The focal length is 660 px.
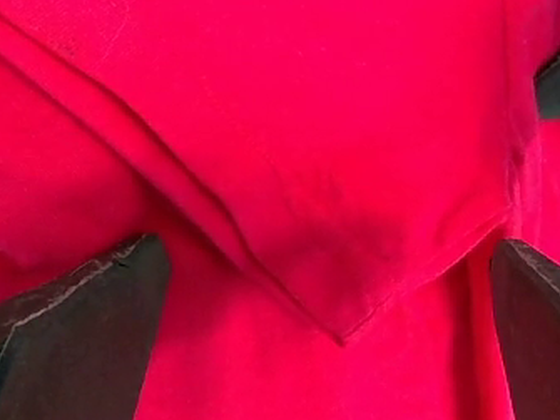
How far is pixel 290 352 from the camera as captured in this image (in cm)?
17.5

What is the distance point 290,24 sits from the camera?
0.501 feet

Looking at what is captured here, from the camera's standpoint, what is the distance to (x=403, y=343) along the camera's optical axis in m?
0.20

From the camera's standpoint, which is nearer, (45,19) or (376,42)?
(45,19)

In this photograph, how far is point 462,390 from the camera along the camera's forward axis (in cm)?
21.2

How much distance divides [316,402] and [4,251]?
9.0 cm

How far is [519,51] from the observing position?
19.2 cm

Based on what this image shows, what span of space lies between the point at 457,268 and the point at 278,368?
65 mm

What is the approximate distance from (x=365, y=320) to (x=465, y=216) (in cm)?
4.1

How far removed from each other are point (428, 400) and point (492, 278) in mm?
73

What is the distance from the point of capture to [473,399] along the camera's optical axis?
0.21m

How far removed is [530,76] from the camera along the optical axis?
0.650 ft

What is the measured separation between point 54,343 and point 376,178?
0.301 ft

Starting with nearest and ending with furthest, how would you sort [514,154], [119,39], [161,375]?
[119,39] → [161,375] → [514,154]

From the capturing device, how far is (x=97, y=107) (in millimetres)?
138

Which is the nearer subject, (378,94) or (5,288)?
(5,288)

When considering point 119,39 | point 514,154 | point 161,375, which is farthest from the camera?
point 514,154

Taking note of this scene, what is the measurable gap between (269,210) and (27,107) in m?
0.06

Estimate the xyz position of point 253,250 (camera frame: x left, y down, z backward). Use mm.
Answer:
(6, 9, -158)

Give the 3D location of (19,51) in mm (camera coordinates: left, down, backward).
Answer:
(50, -31, -130)

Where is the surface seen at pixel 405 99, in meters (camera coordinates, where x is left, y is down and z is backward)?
(-0.033, -0.029, -0.171)

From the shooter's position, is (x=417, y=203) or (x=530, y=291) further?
(x=417, y=203)

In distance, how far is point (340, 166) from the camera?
0.16m
